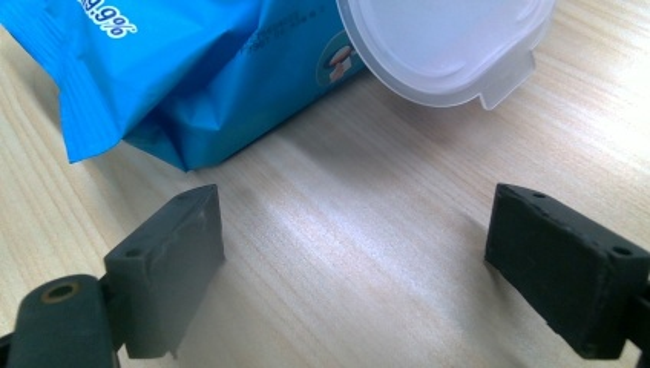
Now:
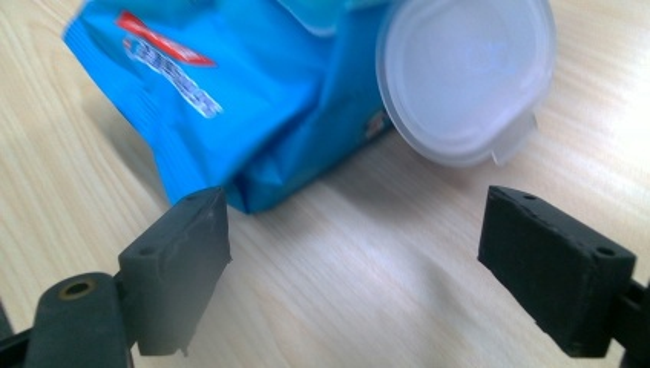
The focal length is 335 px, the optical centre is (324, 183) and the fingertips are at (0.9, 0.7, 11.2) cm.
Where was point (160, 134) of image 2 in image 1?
[65, 66]
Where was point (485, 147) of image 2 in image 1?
[472, 88]
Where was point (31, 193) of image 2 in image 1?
out of view
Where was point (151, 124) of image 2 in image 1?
[55, 55]
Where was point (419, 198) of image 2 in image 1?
[394, 154]
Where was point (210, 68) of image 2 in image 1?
out of view
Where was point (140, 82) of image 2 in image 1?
[42, 2]
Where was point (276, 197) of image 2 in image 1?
[219, 149]
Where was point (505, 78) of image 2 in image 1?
[497, 7]
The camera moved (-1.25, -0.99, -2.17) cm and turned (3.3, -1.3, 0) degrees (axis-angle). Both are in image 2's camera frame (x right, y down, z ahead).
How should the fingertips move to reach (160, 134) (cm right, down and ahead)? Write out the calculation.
Match in image 1: (65, 66)
Lens distortion: small
Corrected for the turn = (65, 66) rotated by (-3.3, 1.3, 0) degrees = (81, 89)
Shift in x = 81 − 160 = -79 px
Pixels from centre = 81 − 324 = -243 px
Depth = (focal length × move right − pixels from centre × move ahead) ÷ shift = (335 × (-1.25) − (-243) × (-2.17)) ÷ (-79) = (-418.75 − 527.31) ÷ (-79) = -946.06 ÷ (-79) = 12.0 cm
Right of the camera = (x − centre x) × depth ÷ focal length = (160 − 324) × 12.0 ÷ 335 = -5.9 cm
Down from the camera = (y − centre y) × depth ÷ focal length = (134 − 183) × 12.0 ÷ 335 = -1.8 cm
Offset = (right, down, depth) − fingertips = (-5.9, -1.8, 12.0) − (0.9, 0.7, 11.2) = (-6.8, -2.5, 0.8) cm
Between the fingers? no
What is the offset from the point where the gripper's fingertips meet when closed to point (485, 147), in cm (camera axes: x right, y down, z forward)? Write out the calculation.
Match in image 1: (472, 88)
Lens distortion: small
Corrected for the turn = (472, 88) rotated by (-3.3, 1.3, 0) degrees = (479, 108)
Shift in y = 108 − 147 = -39 px
Pixels from centre = 108 − 183 = -75 px
Depth = (focal length × move down − pixels from centre × move ahead) ÷ shift = (335 × (-0.99) − (-75) × (-2.17)) ÷ (-39) = (-331.65 − 162.75) ÷ (-39) = -494.4 ÷ (-39) = 12.7 cm
Right of the camera = (x − centre x) × depth ÷ focal length = (485 − 324) × 12.7 ÷ 335 = 6.1 cm
Down from the camera = (y − centre y) × depth ÷ focal length = (147 − 183) × 12.7 ÷ 335 = -1.4 cm
Offset = (right, down, depth) − fingertips = (6.1, -1.4, 12.7) − (0.9, 0.7, 11.2) = (5.2, -2.1, 1.5) cm
Between the fingers? no
